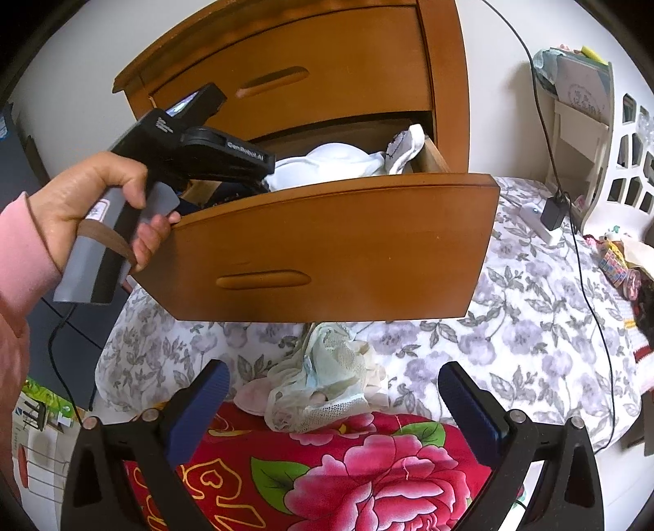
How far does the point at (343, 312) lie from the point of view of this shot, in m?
Roughly 0.244 m.
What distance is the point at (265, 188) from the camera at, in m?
About 0.224 m from the camera.
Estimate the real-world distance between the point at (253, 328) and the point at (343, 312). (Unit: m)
Close to 0.243 m.
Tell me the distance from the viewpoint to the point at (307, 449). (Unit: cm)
It's about 15.9 cm away.
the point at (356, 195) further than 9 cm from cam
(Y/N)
Y.
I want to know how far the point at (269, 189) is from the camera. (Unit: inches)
Close to 9.4 in.
